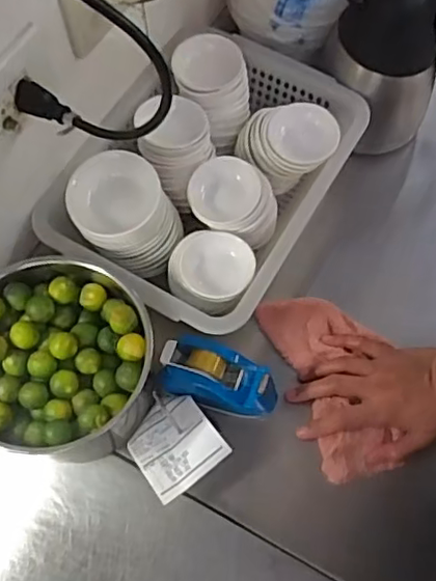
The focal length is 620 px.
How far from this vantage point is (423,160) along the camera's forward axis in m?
0.75

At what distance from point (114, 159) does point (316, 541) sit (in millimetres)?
413

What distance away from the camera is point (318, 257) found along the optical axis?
27.99 inches

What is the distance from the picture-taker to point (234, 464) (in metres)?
0.60

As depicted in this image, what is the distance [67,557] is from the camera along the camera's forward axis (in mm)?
572

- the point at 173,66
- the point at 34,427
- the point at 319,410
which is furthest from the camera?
the point at 173,66

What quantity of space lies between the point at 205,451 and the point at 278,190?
30.4 cm

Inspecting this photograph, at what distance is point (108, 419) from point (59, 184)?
0.783ft

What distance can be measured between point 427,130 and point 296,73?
191 millimetres

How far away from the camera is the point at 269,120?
2.152 feet

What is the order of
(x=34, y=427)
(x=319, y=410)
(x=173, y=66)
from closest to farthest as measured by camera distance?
(x=34, y=427) → (x=319, y=410) → (x=173, y=66)

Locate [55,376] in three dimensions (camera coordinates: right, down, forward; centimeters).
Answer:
(-14.4, 7.7, 55.4)

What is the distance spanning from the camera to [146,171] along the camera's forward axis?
611mm

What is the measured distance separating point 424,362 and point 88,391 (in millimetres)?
327

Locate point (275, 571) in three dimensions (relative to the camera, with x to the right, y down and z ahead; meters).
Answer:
(0.054, 0.264, 0.561)

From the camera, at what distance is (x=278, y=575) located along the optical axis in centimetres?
55.9

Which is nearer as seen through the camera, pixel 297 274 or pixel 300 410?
pixel 300 410

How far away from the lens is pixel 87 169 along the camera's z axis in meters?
0.61

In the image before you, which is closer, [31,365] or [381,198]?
[31,365]

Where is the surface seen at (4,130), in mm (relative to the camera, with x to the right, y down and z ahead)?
(-169, -127, 513)

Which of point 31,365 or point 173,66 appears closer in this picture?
point 31,365

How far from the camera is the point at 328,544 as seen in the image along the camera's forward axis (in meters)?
0.57

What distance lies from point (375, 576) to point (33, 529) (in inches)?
12.83
